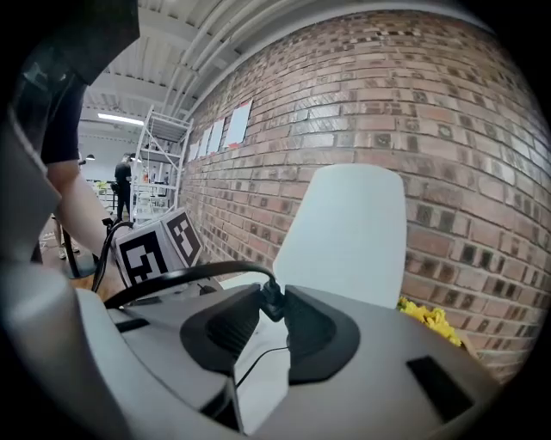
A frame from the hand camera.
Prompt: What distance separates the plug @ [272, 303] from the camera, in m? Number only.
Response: 0.099

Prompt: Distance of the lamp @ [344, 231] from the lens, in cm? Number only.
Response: 12.6

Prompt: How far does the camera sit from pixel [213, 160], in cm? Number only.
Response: 86.0

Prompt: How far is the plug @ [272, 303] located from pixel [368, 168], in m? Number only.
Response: 0.168

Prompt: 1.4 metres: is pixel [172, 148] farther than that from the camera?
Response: yes

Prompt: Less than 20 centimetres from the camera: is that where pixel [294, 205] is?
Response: no

